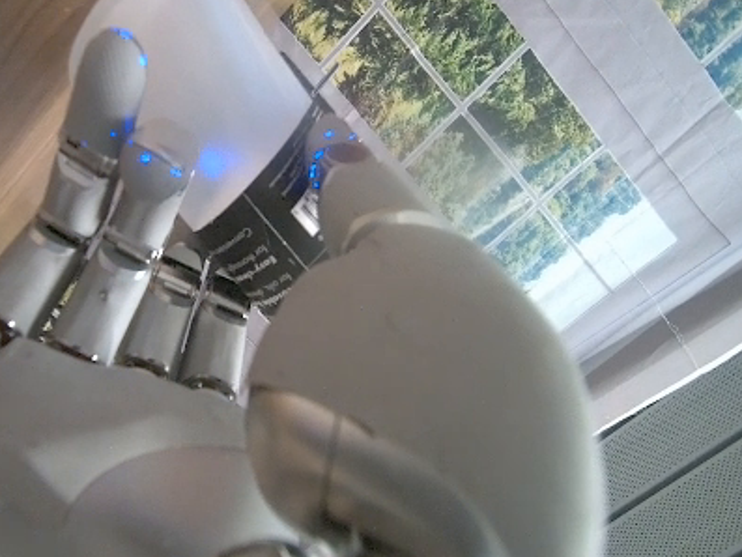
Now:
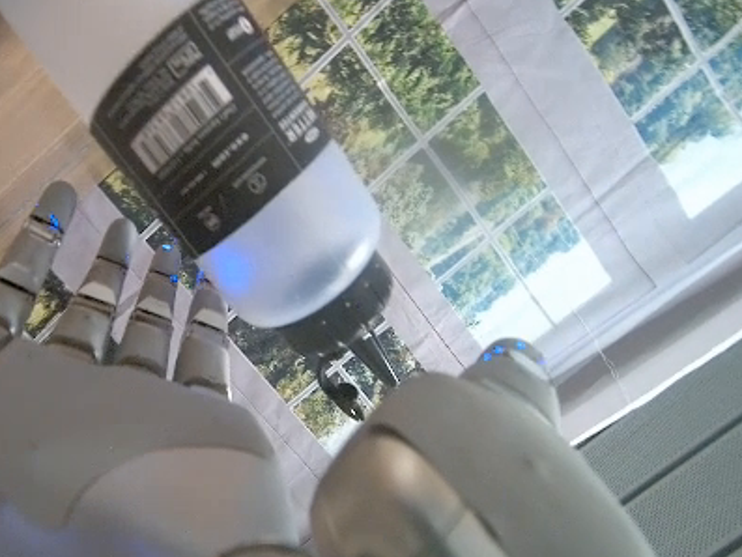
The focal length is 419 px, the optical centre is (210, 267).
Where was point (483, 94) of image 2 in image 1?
[528, 51]
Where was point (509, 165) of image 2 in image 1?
[558, 125]
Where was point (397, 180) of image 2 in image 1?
[434, 151]
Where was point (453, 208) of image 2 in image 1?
[496, 175]
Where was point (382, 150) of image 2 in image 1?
[417, 121]
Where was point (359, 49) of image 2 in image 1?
[390, 17]
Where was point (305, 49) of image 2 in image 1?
[332, 23]
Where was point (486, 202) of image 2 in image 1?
[533, 166]
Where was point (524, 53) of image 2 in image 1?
[574, 1]
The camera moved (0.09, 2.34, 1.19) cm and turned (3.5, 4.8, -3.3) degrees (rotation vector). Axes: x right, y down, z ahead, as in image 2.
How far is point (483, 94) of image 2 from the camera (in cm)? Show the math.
Same point in image 1: (528, 51)
Lens distortion: small, but non-square pixels can throw off triangulation
Estimated depth: about 67.2 cm
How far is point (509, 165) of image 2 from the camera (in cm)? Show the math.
Same point in image 1: (558, 125)
Lens distortion: small, but non-square pixels can throw off triangulation
Estimated depth: about 69.2 cm
